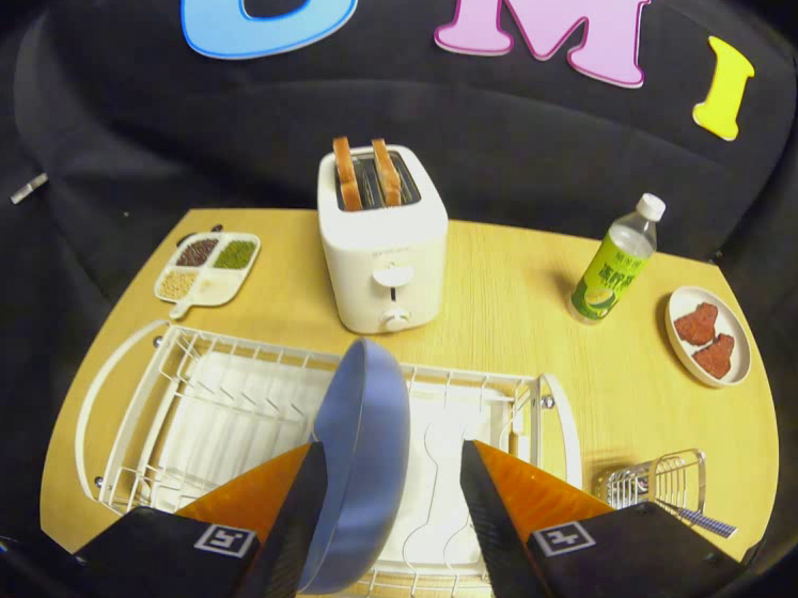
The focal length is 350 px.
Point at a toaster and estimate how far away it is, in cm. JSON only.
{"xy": [384, 239], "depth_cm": 29.6}
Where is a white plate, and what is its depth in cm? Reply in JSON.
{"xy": [683, 301], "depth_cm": 43.4}
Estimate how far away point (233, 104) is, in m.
0.418
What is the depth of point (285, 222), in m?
0.545
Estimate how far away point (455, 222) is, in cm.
56.1
